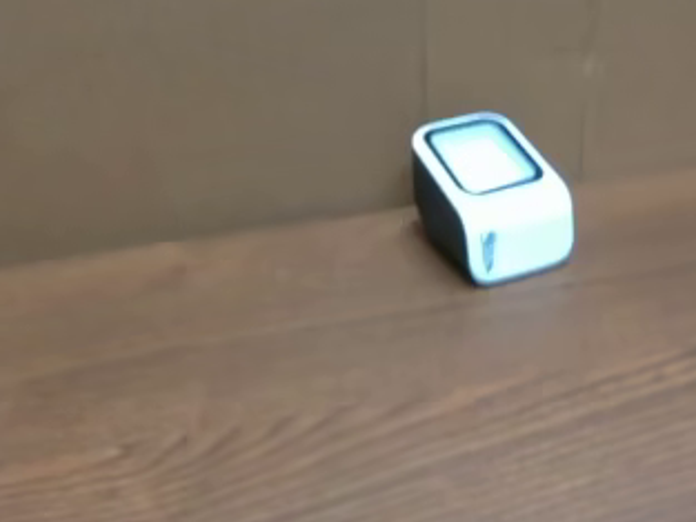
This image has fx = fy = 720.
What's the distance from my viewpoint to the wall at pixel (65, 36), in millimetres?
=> About 568 millimetres.
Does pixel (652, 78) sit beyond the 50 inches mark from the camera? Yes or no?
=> no
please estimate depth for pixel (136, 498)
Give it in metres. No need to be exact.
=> 0.39 metres from the camera.
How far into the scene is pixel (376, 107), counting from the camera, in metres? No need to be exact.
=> Its depth is about 0.63 metres.
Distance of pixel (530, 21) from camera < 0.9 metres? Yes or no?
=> yes
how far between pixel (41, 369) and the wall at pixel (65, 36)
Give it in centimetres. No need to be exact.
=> Around 27 centimetres.
